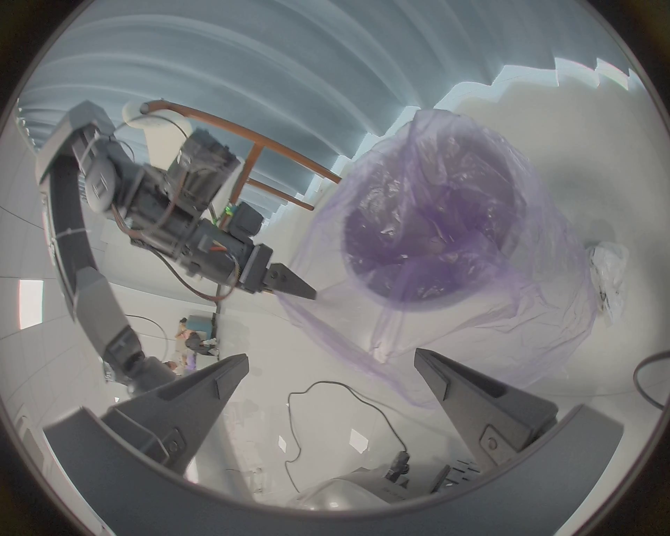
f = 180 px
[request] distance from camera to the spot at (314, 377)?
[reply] around 60.3 centimeters
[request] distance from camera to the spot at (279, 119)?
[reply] around 59.4 centimeters
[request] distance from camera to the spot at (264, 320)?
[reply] around 113.4 centimeters
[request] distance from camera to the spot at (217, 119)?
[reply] around 33.3 centimeters
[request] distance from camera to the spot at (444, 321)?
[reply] around 32.8 centimeters
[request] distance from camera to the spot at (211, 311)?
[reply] around 328.1 centimeters
